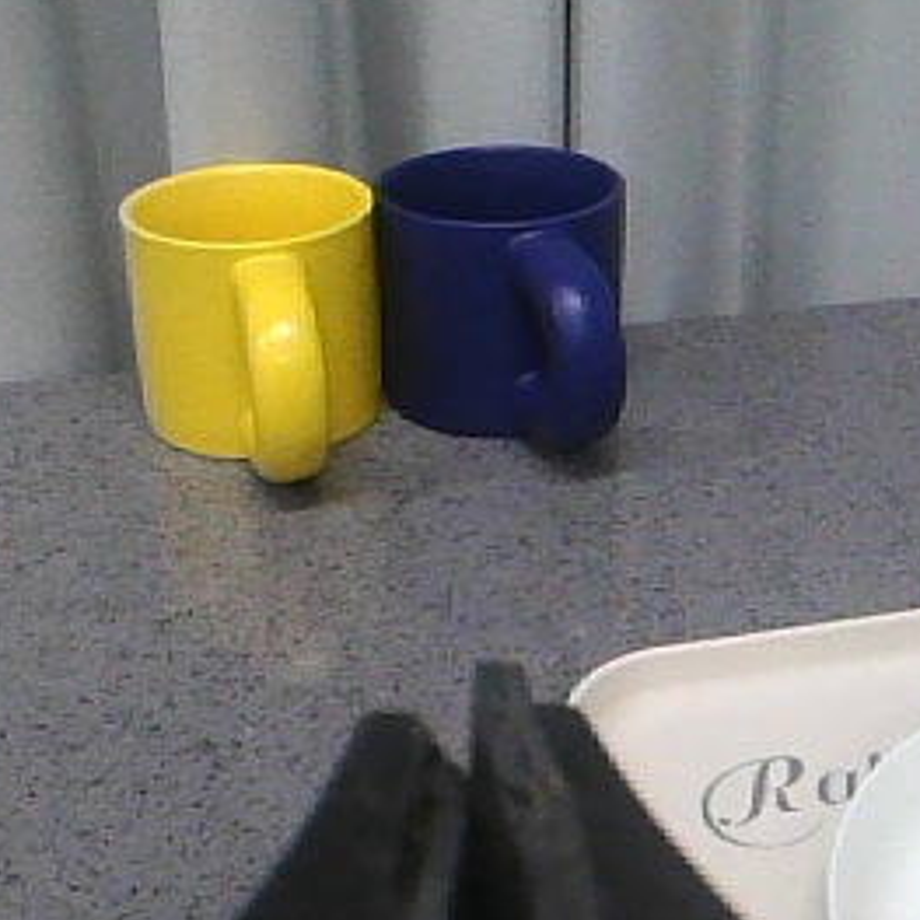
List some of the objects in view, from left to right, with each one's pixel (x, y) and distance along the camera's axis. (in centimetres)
- yellow mug: [253, 288]; 55.5 cm
- dark blue mug: [498, 264]; 57.1 cm

